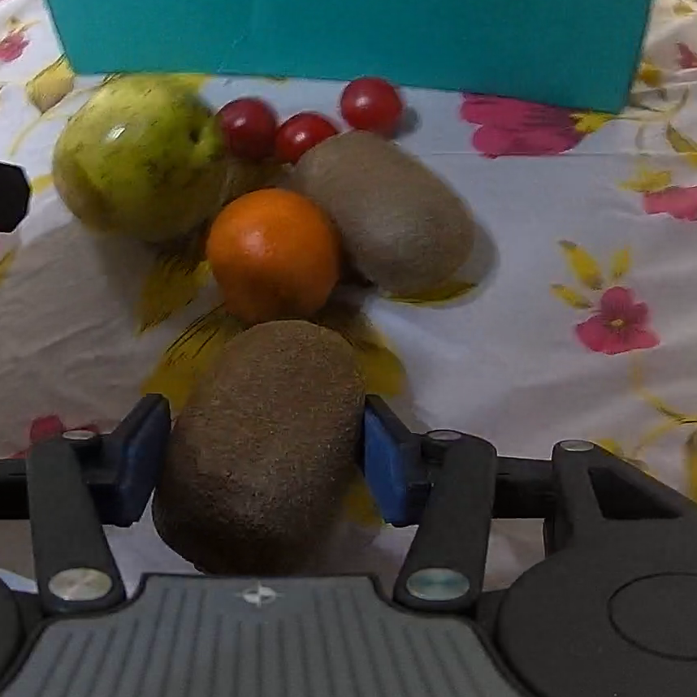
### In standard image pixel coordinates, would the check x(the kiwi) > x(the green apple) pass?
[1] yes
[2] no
1

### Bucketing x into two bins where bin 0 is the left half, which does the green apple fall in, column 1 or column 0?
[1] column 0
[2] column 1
1

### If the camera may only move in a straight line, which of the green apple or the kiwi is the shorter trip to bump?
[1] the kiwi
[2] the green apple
1

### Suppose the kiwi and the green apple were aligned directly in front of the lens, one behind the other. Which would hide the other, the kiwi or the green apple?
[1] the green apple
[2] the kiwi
2

